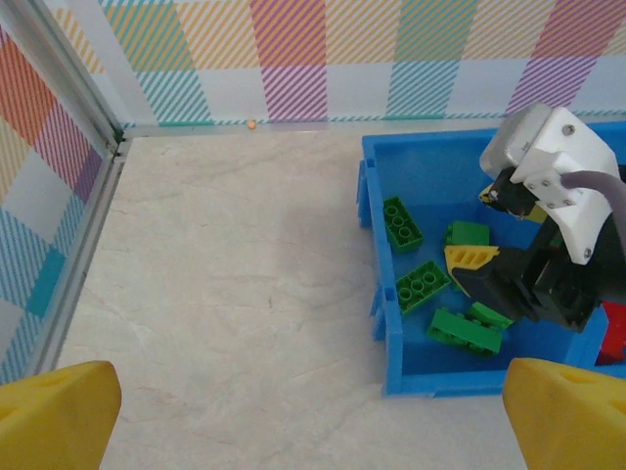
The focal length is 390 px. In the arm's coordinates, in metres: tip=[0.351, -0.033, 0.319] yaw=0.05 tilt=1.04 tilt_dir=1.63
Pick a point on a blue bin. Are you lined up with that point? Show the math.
Blue bin: pixel (469, 376)
Where the gripper would land, going straight down: (318, 459)
Error right in the image ≈ 0.129 m
Error up in the image ≈ 0.056 m
Image right, in the arm's axes = (cos(yaw), sin(yaw)) = (cos(0.05), sin(0.05)) = (0.999, 0.050)
Image up, in the arm's axes = (-sin(yaw), cos(yaw)) = (-0.050, 0.999)
Move = error right × image right + error up × image up = 0.129 × (0.999, 0.050) + 0.056 × (-0.050, 0.999) = (0.126, 0.062) m
Target = tip + move = (0.351, -0.033) + (0.126, 0.062) = (0.477, 0.029) m
Length of the move = √(0.126² + 0.062²) = 0.140 m
Lined up (within 0.02 m)? 0.140 ≥ 0.02, so no
